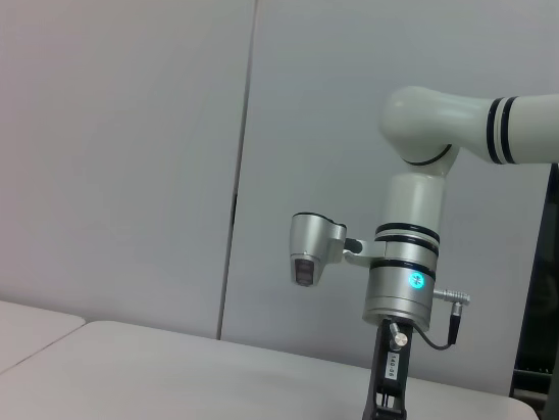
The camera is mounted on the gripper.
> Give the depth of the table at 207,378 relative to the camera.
~71.4 cm
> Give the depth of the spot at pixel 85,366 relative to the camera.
~70.7 cm
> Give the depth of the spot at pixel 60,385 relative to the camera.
~65.0 cm
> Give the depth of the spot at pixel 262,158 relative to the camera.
~80.7 cm
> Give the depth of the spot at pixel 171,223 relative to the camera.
~84.0 cm
